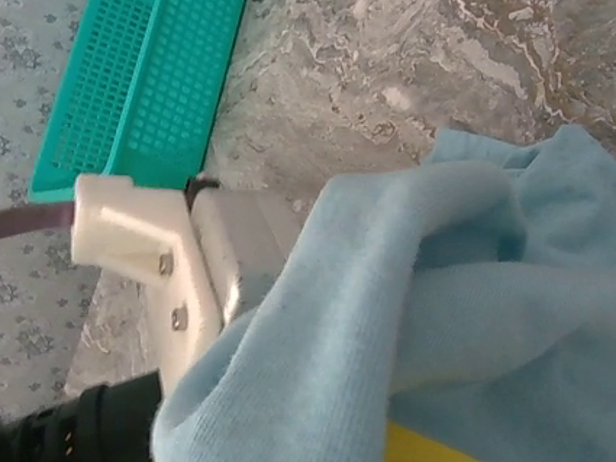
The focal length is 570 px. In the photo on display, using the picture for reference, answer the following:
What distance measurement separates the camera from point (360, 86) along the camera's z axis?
0.43 m

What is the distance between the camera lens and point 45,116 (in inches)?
28.16

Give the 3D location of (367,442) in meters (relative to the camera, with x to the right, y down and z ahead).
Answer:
(0.007, 0.026, 0.069)

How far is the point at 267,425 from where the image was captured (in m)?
0.07

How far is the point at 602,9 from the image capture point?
29.8cm

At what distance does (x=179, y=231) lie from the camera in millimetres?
143

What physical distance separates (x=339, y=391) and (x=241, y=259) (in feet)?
0.19

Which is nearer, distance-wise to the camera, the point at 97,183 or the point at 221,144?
the point at 97,183

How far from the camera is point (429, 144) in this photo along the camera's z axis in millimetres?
362

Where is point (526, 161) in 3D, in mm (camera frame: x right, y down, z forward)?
(116, -37, 299)

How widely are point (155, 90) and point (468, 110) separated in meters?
0.30

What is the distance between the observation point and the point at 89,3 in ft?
2.33

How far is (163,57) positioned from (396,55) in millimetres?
236

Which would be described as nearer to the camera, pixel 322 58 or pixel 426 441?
pixel 426 441

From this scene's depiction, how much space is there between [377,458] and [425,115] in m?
0.33

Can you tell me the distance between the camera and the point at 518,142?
0.31 m

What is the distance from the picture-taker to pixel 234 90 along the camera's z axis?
579 mm

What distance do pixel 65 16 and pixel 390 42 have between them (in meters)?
0.50

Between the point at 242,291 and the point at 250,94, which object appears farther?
the point at 250,94

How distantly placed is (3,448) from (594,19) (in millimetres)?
328

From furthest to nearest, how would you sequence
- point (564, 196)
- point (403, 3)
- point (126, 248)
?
point (403, 3) → point (564, 196) → point (126, 248)

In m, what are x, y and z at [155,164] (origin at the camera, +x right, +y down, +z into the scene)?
(-0.144, -0.063, 0.531)

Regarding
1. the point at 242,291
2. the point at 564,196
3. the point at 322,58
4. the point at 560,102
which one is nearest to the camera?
the point at 242,291
